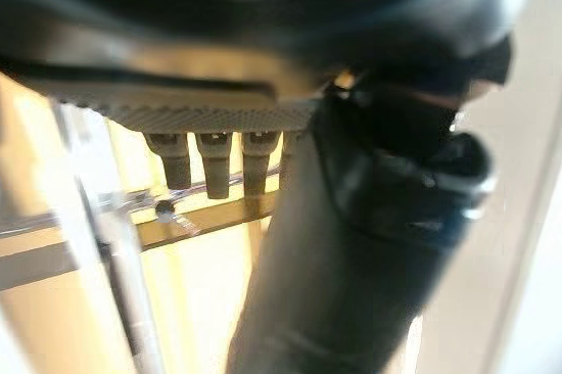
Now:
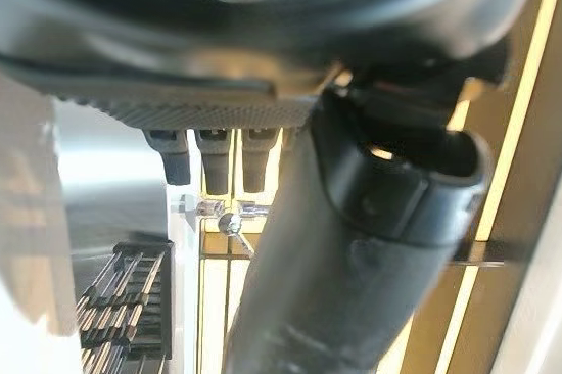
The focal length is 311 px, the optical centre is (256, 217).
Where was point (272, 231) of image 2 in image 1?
moved
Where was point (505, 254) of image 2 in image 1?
hidden
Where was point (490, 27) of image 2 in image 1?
on the gripper
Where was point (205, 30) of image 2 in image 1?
on the gripper
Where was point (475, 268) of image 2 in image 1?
hidden
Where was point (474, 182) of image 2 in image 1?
on the gripper
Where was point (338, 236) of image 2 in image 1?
on the gripper
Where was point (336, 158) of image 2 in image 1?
on the gripper
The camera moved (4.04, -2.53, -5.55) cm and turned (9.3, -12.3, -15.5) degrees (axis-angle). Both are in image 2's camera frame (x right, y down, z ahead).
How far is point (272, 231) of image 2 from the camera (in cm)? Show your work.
Same point in image 1: it moved, so can't triangulate
Depth ≈ 7.0 cm
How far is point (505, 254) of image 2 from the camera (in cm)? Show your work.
Same point in image 1: hidden, so can't triangulate
Depth ≈ 88.1 cm
